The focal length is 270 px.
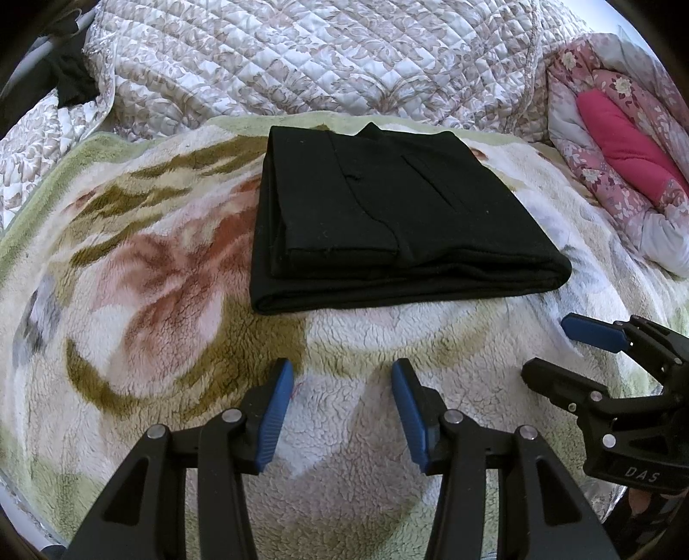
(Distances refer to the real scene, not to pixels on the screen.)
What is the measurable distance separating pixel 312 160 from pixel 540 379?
196 mm

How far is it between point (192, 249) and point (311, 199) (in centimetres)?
10.0

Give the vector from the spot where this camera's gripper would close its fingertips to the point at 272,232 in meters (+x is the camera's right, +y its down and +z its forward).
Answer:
(-0.036, -0.068, 0.004)

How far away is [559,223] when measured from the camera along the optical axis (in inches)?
8.26

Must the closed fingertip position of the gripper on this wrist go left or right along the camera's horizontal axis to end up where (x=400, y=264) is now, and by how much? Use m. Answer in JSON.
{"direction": "right", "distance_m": 0.027}

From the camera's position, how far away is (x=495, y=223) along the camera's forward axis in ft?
0.501

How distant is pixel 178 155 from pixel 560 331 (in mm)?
367

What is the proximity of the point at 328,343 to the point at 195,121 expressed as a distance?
1.346ft

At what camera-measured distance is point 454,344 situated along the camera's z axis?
12.6 centimetres

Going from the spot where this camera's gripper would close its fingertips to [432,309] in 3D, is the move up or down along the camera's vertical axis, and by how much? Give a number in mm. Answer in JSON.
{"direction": "up", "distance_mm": 27}

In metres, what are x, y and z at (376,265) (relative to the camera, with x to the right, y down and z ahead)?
(0.016, -0.014, 0.118)

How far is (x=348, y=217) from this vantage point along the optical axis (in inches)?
5.06

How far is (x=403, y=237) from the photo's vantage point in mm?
120

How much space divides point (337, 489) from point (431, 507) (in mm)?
42

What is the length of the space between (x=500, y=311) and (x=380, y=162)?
5.51 inches

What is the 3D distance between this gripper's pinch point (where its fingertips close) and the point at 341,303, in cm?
3.1

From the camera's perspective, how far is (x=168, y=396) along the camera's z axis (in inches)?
4.21

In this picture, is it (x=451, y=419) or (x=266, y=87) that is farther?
(x=266, y=87)

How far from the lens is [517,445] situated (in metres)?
0.058

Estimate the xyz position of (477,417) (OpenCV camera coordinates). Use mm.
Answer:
(65, 58, 104)

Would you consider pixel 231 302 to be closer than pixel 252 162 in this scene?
Yes

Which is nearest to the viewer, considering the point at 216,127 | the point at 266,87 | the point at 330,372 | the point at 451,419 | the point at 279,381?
the point at 451,419

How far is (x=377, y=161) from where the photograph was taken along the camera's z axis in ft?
0.621

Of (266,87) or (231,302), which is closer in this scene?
(231,302)

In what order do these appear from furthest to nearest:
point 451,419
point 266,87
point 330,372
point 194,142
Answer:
point 266,87
point 194,142
point 330,372
point 451,419

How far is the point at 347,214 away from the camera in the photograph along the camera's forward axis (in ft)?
0.432

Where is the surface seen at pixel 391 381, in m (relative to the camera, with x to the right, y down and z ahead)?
(0.023, 0.039, 0.114)
